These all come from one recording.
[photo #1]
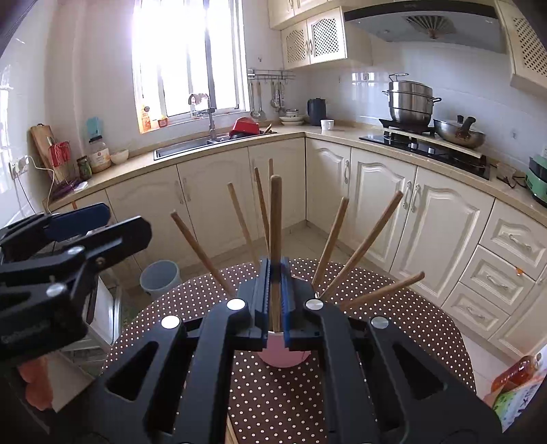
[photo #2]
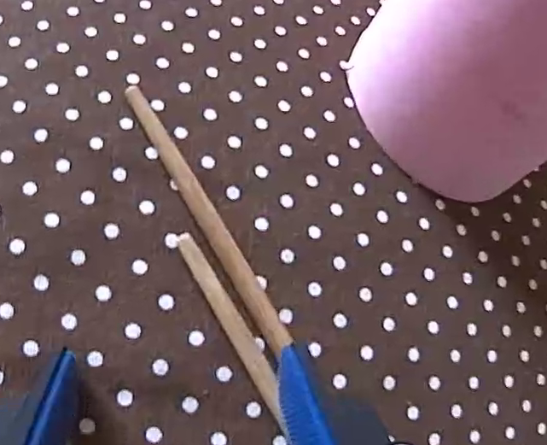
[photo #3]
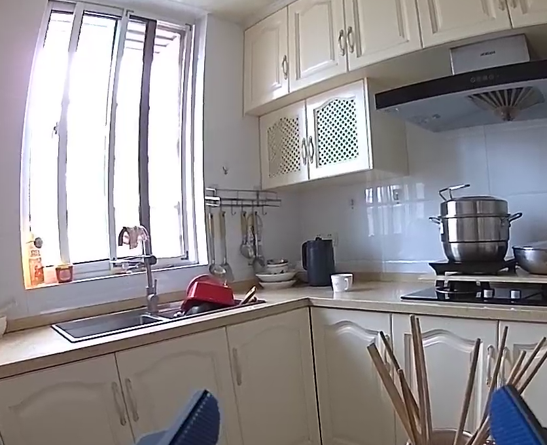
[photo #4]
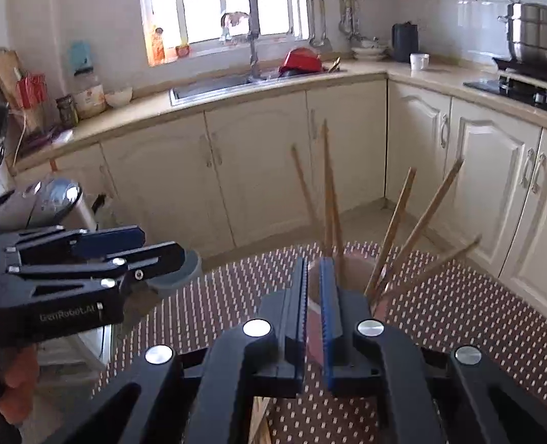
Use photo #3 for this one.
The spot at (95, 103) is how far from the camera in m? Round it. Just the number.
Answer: 1.8
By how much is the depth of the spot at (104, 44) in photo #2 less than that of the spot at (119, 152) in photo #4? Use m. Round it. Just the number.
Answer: 0.9
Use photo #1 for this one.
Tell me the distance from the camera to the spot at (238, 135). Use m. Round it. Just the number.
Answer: 1.3
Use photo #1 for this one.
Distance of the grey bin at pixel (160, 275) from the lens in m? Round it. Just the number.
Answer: 1.1
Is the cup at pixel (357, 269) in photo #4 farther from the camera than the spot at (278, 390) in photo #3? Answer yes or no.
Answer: No
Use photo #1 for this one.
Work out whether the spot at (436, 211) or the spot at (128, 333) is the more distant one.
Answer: spot at (436, 211)
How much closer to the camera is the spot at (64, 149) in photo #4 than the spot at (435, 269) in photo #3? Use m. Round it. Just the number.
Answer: 0.4
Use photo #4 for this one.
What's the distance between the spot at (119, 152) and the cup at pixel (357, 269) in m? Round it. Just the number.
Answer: 1.1
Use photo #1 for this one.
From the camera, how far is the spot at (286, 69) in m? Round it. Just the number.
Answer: 1.7
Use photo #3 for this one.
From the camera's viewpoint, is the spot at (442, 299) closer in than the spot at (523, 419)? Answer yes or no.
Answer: No
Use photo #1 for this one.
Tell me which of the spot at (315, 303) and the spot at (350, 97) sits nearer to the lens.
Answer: spot at (315, 303)
